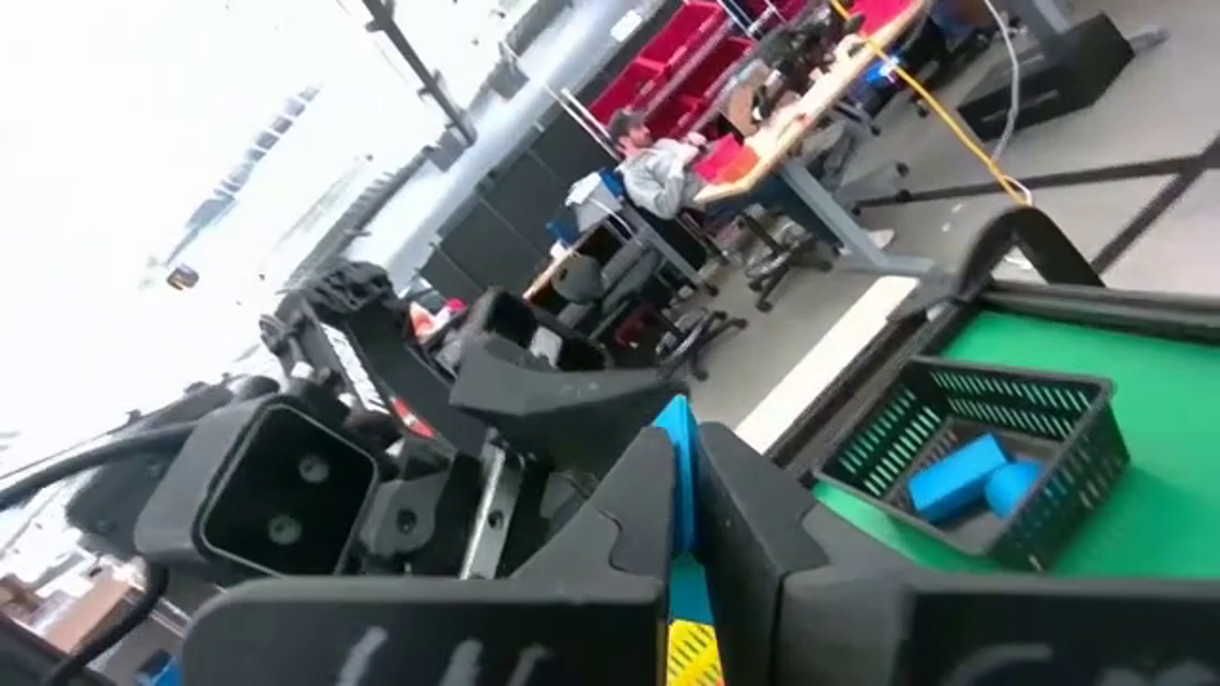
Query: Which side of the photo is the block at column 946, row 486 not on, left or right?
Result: Left.
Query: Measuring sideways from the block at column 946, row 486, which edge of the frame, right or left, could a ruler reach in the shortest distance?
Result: Right.
